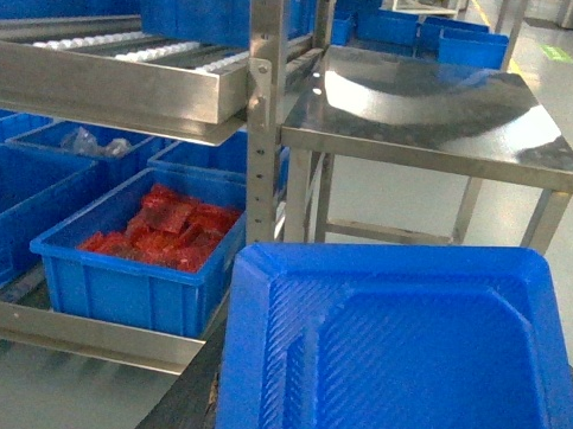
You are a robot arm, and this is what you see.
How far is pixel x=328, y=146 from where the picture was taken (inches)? Estimated at 33.1 in.
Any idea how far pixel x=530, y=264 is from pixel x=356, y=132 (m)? Around 0.812 m, point to point.
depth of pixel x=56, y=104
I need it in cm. It's 72.9 cm away.
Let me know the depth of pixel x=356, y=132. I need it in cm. 85.6 cm from the camera.
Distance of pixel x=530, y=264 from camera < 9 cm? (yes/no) yes
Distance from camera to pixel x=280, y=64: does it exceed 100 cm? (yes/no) no
